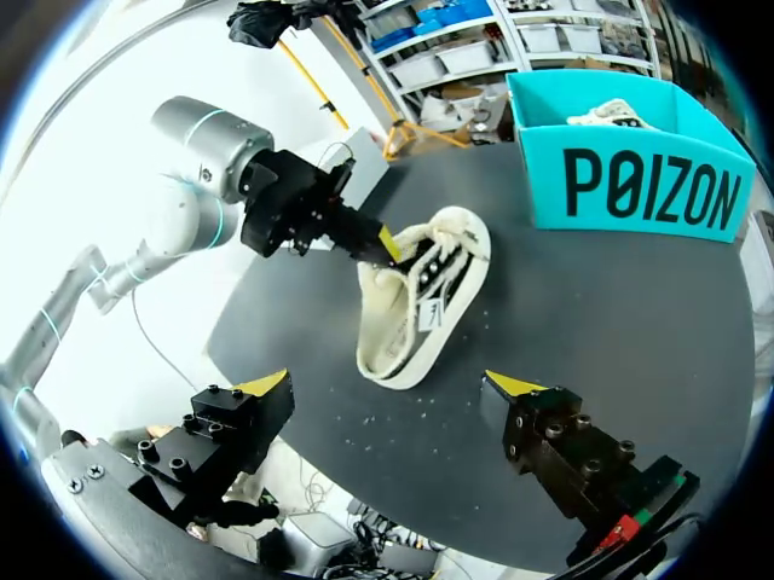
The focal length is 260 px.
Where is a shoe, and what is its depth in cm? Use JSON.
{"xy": [415, 301], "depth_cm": 26.0}
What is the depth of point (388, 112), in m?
1.935
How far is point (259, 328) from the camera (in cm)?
51.8
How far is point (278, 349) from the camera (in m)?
0.444
